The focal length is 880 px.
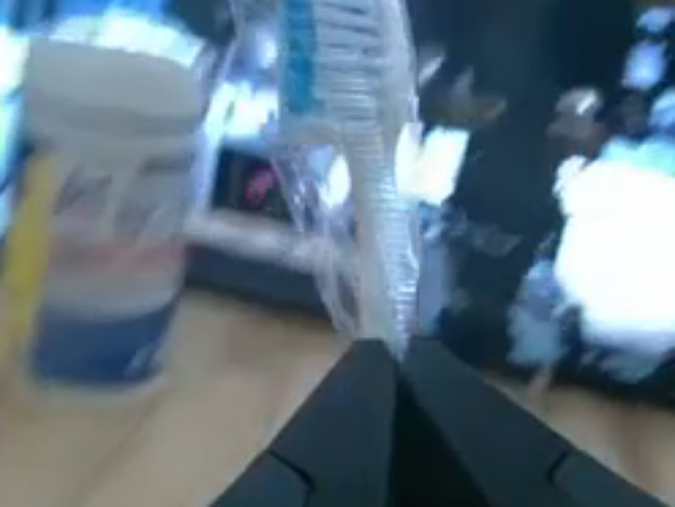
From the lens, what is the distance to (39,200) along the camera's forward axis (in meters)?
0.476

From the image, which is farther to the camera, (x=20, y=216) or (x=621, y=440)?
(x=621, y=440)

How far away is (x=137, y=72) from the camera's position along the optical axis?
46.0 cm

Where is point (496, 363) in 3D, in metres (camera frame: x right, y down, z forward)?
(0.120, 0.083, 0.677)

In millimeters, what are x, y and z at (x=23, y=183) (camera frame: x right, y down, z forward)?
(-174, -38, 480)

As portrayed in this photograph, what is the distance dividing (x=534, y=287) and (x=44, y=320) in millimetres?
370

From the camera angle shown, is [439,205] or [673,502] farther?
[439,205]

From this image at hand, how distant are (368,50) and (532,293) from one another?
1.895ft

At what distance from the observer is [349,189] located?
0.130 meters

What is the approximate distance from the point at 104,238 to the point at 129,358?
3.08 inches

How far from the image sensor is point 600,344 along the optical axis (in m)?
0.708

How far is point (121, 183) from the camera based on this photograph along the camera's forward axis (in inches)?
18.60

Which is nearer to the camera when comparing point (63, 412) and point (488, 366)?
point (63, 412)

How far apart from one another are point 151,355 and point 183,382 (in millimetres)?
57

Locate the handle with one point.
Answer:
(376, 320)

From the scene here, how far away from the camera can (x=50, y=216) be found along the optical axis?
476mm

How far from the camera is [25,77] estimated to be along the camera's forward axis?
0.466 m

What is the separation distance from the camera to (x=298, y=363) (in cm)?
63.3
